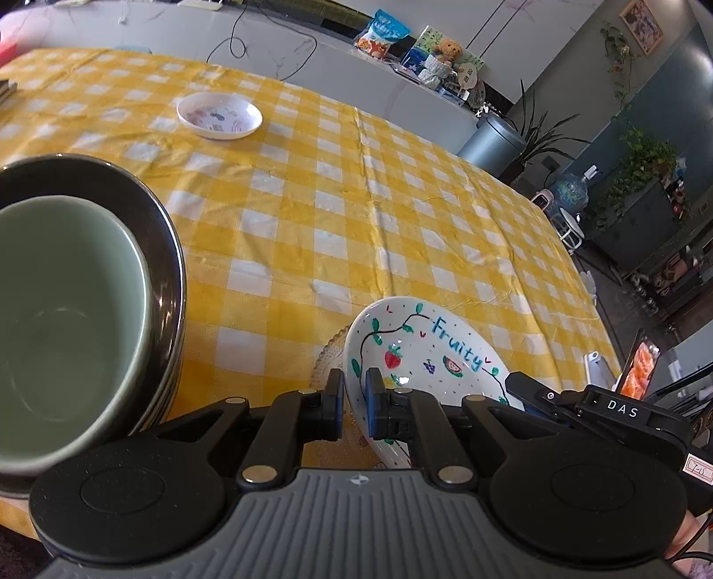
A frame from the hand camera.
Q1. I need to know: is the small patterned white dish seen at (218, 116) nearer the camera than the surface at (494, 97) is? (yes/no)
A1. Yes

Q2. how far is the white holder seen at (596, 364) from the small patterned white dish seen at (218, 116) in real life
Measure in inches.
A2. 23.0 in

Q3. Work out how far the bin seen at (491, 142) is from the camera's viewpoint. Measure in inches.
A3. 54.7 in

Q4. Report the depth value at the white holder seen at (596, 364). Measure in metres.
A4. 0.384 m

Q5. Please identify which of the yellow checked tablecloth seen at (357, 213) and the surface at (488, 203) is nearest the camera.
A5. The yellow checked tablecloth seen at (357, 213)

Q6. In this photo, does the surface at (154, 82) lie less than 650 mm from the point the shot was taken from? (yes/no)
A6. Yes

